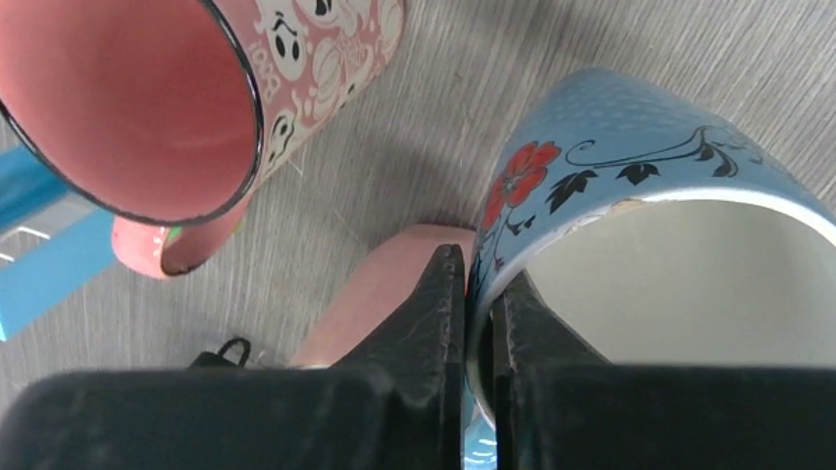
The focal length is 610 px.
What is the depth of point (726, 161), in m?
0.11
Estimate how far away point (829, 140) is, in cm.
24.4
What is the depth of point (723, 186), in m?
0.10
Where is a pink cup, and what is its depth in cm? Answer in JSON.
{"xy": [187, 18], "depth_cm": 21.2}
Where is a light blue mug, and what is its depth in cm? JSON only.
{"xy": [677, 246], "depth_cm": 16.8}
